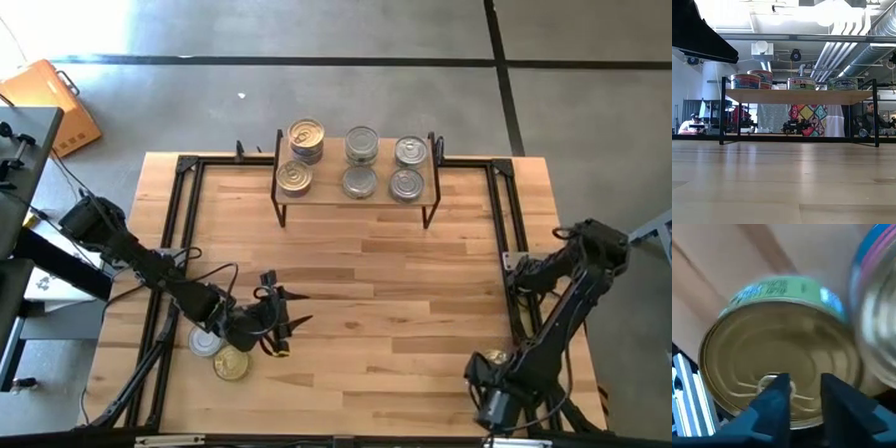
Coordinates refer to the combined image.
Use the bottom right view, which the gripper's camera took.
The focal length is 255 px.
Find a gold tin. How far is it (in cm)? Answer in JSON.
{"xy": [780, 358], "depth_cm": 12.8}
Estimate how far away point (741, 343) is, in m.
0.124
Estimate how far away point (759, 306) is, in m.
0.112
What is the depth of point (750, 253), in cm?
13.2
